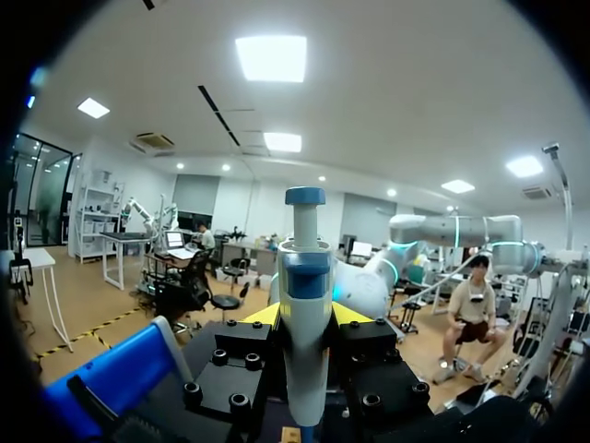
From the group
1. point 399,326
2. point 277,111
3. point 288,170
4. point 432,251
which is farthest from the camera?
point 432,251

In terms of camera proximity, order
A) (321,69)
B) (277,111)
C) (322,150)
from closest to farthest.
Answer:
(321,69)
(277,111)
(322,150)

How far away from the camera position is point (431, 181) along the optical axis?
11.491 feet

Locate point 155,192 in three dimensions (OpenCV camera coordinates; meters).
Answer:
(-4.379, -1.126, 4.456)

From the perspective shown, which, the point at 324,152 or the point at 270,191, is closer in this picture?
the point at 324,152

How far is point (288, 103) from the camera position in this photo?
6.417 feet

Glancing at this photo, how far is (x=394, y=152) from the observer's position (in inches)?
109.05

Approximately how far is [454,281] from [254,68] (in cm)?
391.1

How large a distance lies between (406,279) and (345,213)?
3284mm

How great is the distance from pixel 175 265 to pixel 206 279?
34.2 centimetres

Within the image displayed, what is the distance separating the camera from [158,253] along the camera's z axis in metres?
1.599

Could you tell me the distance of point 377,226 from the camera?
557.5cm

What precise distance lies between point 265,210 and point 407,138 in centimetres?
400.2

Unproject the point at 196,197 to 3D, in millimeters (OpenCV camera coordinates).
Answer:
(-3273, -998, 5273)

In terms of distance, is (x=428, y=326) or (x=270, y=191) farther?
(x=270, y=191)

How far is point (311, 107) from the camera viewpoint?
1.991m

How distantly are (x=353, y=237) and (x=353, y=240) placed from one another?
85 millimetres

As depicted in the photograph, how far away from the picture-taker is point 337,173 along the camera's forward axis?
4090 millimetres

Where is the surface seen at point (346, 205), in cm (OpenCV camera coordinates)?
(121.2, -73.2, 554.6)

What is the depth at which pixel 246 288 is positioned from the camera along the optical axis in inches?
72.66

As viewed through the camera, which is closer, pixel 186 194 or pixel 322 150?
pixel 322 150

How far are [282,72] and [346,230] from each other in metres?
4.649

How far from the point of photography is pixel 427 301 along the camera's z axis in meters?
3.726
